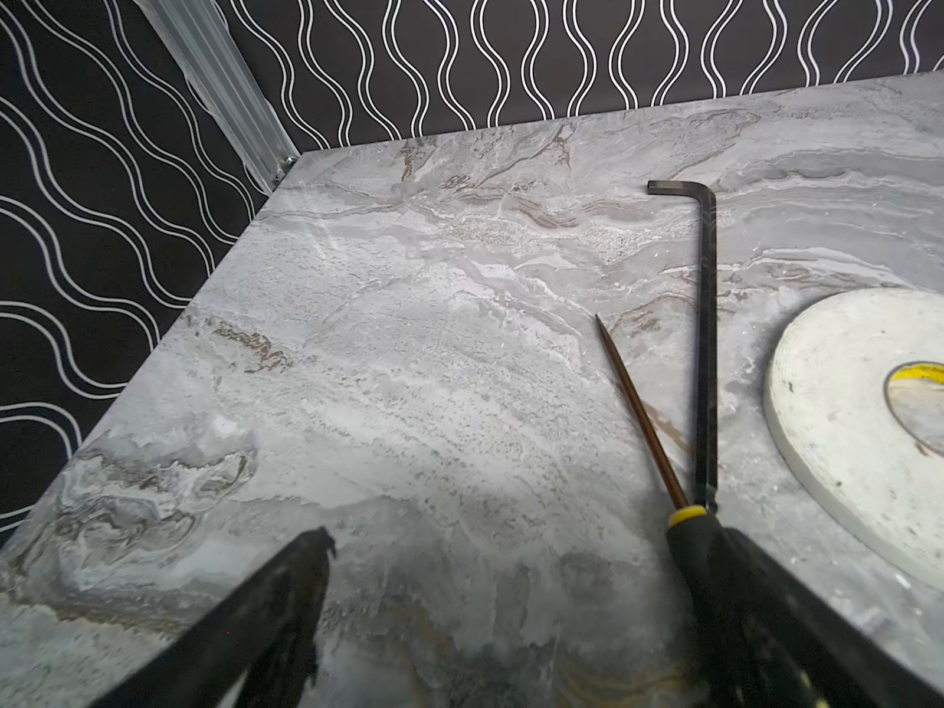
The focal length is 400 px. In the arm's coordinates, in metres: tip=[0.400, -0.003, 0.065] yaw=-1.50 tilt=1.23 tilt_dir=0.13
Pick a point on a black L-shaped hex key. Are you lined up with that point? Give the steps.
Black L-shaped hex key: pixel (694, 190)
Spot straight below the gripper: (542, 612)
Gap right in the image ≈ 0.110 m
Gap up in the image ≈ 0.211 m
Image right, in the arm's axes = (cos(yaw), sin(yaw)) = (cos(-1.50), sin(-1.50)) = (0.071, -0.997)
Image up, in the arm's axes = (-sin(yaw), cos(yaw)) = (0.997, 0.071)
Move = gap right · image right + gap up · image up = 0.110 · (0.071, -0.997) + 0.211 · (0.997, 0.071) = (0.218, -0.095) m
Target = tip + move = (0.400, -0.003) + (0.218, -0.095) = (0.618, -0.098) m
Distance to move = √(0.218² + (-0.095)²) = 0.238 m
Lined up (within 0.02 m)? 0.238 ≥ 0.02, so no
